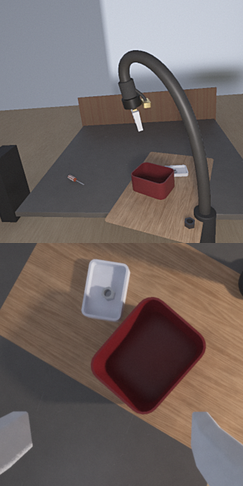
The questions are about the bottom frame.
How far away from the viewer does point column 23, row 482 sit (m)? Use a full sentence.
In this image, the depth of point column 23, row 482 is roughly 0.520 metres.
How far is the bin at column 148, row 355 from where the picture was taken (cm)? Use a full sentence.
The bin at column 148, row 355 is at a depth of 44.2 centimetres.
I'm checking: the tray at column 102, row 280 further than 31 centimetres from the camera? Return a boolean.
true
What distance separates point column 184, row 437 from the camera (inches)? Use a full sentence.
The distance between the lens and point column 184, row 437 is 16.7 inches.
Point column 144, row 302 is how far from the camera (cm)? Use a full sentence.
Seen from the camera, point column 144, row 302 lies at a depth of 36.0 centimetres.
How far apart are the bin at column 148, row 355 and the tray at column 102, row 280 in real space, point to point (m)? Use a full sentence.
A straight line from the bin at column 148, row 355 to the tray at column 102, row 280 would be 0.202 metres long.
